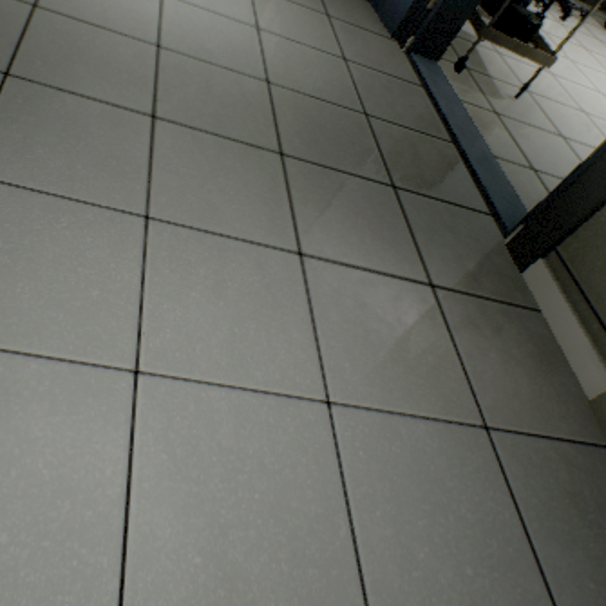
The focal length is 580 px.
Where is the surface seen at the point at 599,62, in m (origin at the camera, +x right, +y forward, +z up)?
(2.62, 5.32, 2.18)

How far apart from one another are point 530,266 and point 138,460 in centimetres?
171

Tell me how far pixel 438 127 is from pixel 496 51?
5.74ft

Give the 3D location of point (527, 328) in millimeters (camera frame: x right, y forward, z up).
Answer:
(756, 2175, -65)

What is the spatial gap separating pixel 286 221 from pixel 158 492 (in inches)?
38.6

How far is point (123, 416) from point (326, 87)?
6.33ft

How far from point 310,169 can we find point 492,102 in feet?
6.06

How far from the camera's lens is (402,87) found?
9.92 ft

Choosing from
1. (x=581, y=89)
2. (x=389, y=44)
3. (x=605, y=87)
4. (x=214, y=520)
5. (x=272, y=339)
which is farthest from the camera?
(x=605, y=87)

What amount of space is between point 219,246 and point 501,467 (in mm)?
957

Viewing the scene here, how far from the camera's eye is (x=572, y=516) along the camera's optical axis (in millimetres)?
1735

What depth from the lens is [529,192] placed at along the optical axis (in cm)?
289

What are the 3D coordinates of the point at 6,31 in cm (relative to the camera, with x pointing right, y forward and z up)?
(-104, 180, 95)

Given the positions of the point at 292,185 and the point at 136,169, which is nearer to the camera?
the point at 136,169

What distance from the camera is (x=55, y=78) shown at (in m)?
1.77

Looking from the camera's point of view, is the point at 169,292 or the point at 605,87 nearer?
the point at 169,292

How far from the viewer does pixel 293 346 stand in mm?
1604

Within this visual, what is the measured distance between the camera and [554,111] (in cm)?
386

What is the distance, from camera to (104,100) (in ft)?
6.00

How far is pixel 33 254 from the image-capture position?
1358 millimetres

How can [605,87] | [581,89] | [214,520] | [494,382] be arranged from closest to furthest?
[214,520] → [494,382] → [581,89] → [605,87]

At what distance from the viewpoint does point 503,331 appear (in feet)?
6.88

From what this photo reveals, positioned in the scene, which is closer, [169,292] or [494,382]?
[169,292]
